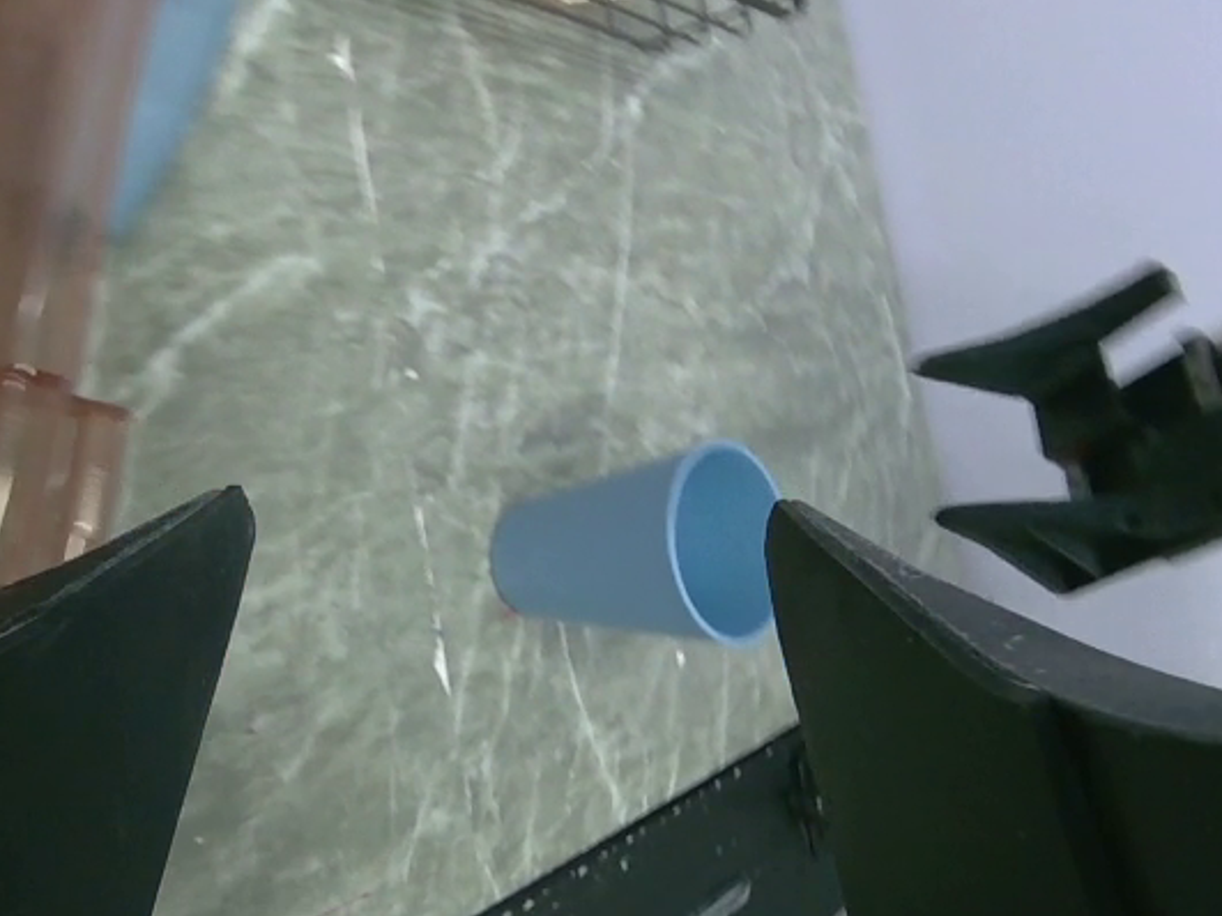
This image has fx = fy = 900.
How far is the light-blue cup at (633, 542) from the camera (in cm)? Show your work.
True span: about 7.0 cm
Opposite edges: (629, 628), (638, 467)
Apparent span = sqrt((638 - 629)^2 + (628 - 467)^2) = 161 px
Distance = focal length * true span / apparent span = 900 * 7.0 / 161 = 39.1 cm
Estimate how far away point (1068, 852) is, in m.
0.06
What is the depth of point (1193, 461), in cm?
39.8
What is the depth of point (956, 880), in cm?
8.0
